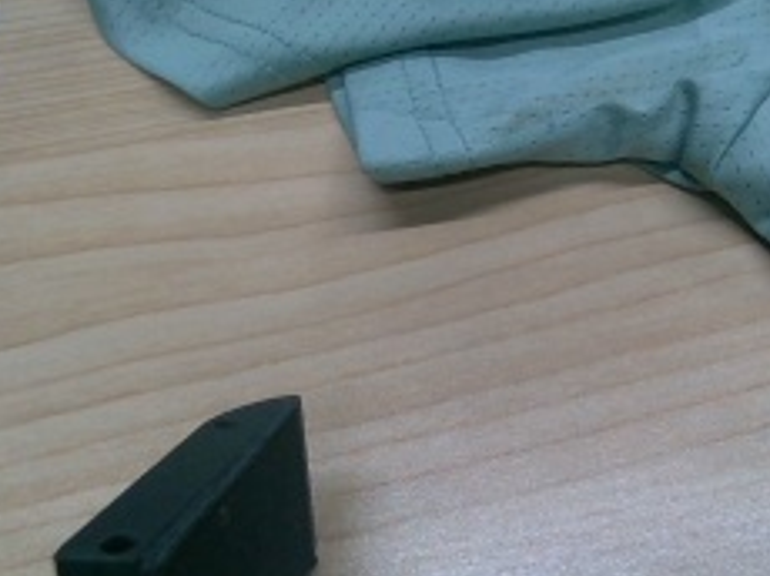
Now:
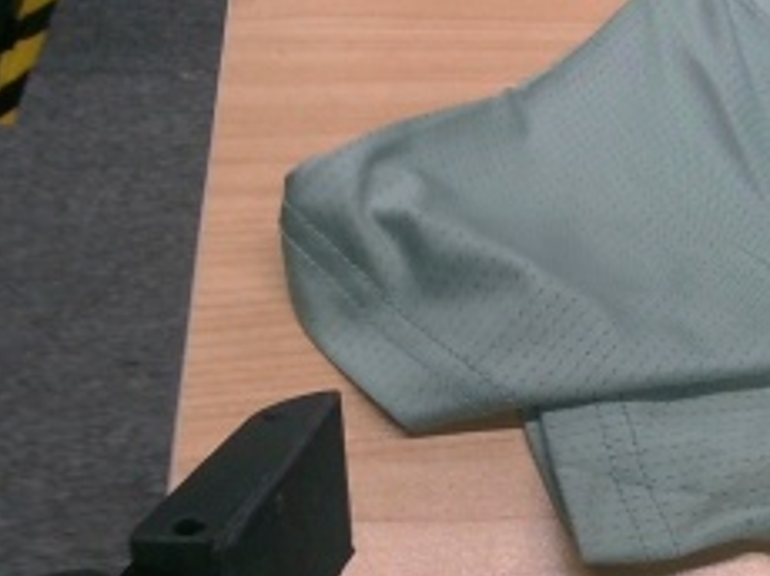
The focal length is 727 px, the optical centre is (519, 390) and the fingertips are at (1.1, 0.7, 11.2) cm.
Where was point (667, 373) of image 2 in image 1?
[473, 16]
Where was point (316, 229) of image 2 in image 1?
out of view
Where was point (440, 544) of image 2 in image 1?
[235, 202]
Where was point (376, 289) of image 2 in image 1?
out of view
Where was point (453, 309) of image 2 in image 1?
out of view
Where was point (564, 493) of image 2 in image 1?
[356, 128]
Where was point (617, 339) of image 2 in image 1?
out of view
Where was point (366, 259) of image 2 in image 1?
out of view
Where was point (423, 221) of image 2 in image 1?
out of view
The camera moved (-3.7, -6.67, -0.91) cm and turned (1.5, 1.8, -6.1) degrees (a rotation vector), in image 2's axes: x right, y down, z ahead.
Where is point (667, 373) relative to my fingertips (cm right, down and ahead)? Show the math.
Same point in image 1: (473, 16)
Lens distortion: small
Corrected for the turn = (473, 16) rotated by (-1.5, -1.8, 6.1) degrees = (489, 35)
Shift in y = 35 − 373 = -338 px
Pixels from centre = 35 − 390 = -355 px
Depth = (focal length × move down − pixels from centre × move ahead) / shift = (727 × (-6.67) − (-355) × (-0.91)) / (-338) = (-4849.09 − 323.05) / (-338) = -5172.14 / (-338) = 15.3 cm
Right of the camera = (x − centre x) × depth / focal length = (667 − 519) × 15.3 / 727 = 3.1 cm
Down from the camera = (y − centre y) × depth / focal length = (373 − 390) × 15.3 / 727 = -0.4 cm
Offset = (right, down, depth) − fingertips = (3.1, -0.4, 15.3) − (1.1, 0.7, 11.2) = (2.0, -1.1, 4.1) cm
Between the fingers? no
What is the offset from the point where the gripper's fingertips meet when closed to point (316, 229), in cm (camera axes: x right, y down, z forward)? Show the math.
Same point in image 1: out of view, so can't triangulate
Estimated depth ≈ 15.7 cm
Right of the camera = (x − centre x) × depth / focal length = (316 − 519) × 15.7 / 727 = -4.4 cm
Down from the camera = (y − centre y) × depth / focal length = (229 − 390) × 15.7 / 727 = -3.5 cm
Offset = (right, down, depth) − fingertips = (-4.4, -3.5, 15.7) − (1.1, 0.7, 11.2) = (-5.5, -4.2, 4.5) cm
Between the fingers? no
